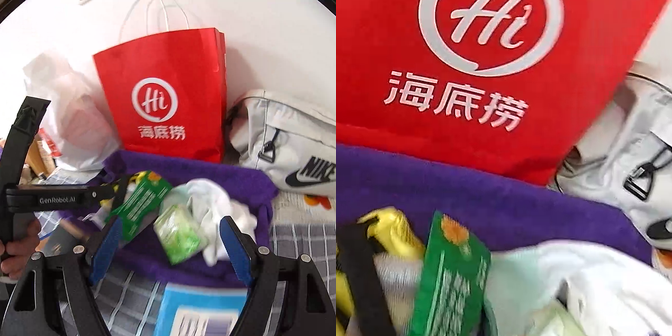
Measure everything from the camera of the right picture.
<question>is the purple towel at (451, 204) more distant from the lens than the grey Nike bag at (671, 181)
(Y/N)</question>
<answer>N</answer>
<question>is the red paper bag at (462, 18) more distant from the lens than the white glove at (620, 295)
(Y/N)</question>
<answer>N</answer>
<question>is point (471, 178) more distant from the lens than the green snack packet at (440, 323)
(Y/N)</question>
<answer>Y</answer>
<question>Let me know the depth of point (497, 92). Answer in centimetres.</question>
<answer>23.4 cm</answer>
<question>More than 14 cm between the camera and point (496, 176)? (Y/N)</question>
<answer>Y</answer>
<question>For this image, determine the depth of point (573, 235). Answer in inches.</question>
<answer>12.5 in</answer>
